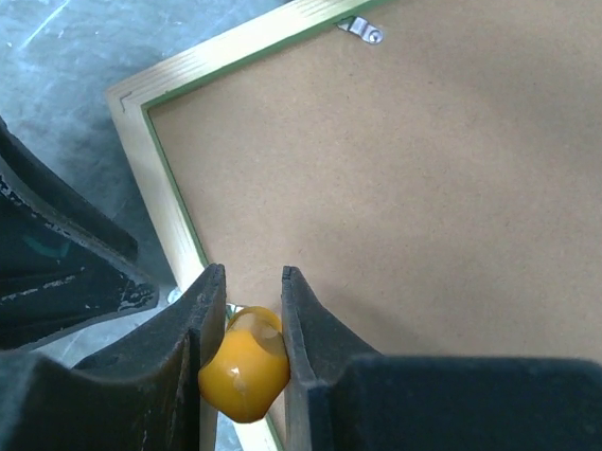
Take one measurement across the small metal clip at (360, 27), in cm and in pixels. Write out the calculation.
True span ≈ 1.9 cm
Opposite edges: (345, 19), (382, 39)
Span in pixels = sqrt((382 - 345)^2 + (39 - 19)^2) = 42 px
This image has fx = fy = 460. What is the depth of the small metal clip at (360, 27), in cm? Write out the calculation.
Depth = focal length * true span / span in pixels = 460 * 1.9 / 42 = 20.8 cm
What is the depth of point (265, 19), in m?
0.212
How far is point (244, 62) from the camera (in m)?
0.216
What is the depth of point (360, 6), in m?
0.208
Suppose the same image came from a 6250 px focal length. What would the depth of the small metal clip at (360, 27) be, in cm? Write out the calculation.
Depth = focal length * true span / span in pixels = 6250 * 1.9 / 42 = 282.7 cm
